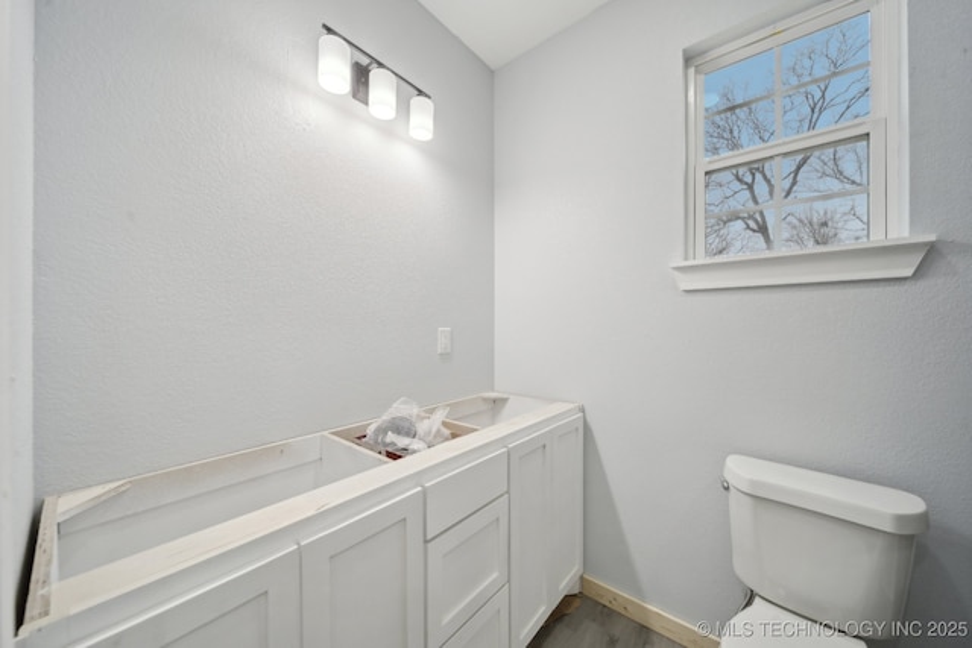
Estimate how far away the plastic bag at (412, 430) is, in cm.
111.8
